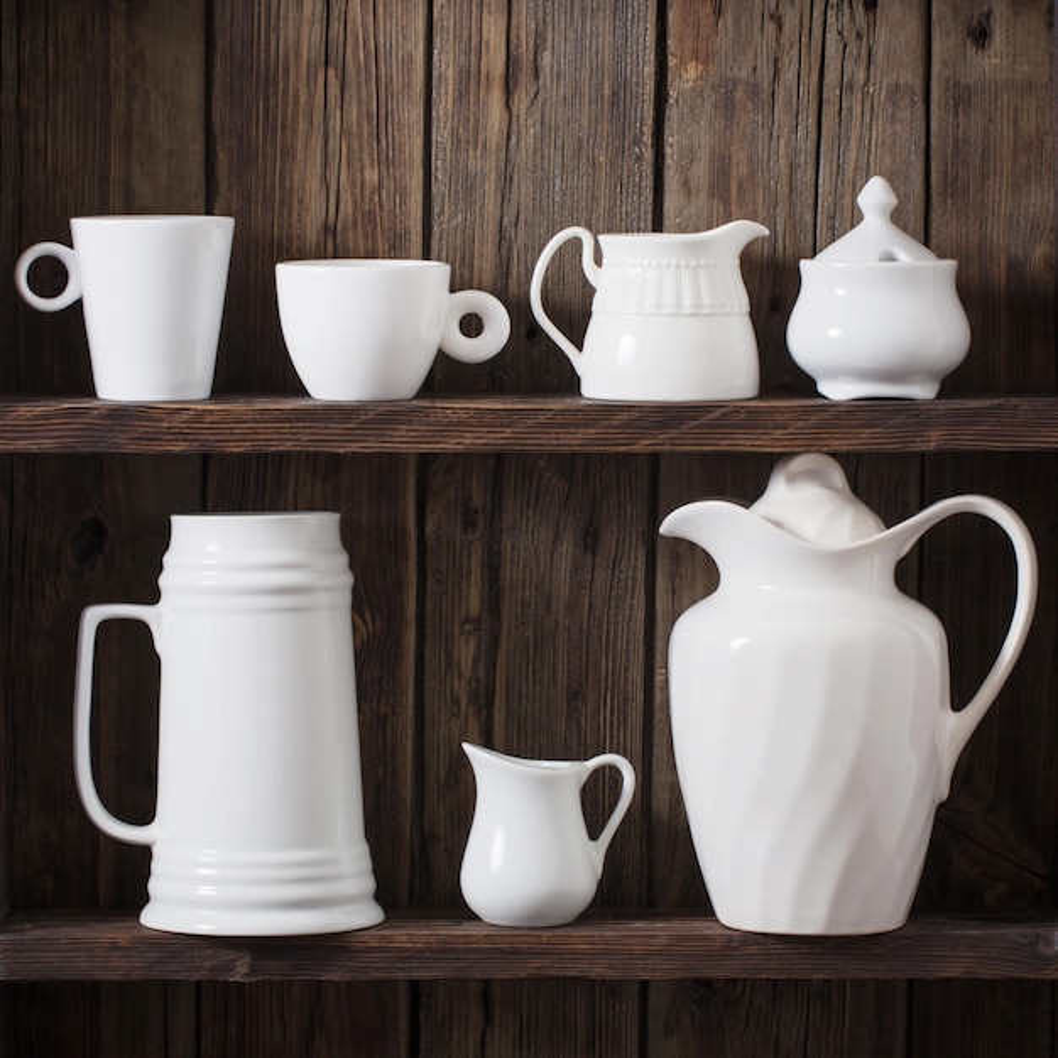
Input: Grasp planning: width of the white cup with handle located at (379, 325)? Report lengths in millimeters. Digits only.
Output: 72
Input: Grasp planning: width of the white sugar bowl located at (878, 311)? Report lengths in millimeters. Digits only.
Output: 89
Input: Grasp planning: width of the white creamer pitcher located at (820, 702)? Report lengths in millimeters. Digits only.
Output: 161
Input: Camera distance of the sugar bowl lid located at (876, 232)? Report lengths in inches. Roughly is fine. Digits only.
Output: 56
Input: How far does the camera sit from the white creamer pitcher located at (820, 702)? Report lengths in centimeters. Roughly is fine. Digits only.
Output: 139
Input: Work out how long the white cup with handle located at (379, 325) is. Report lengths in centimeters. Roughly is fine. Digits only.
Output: 12
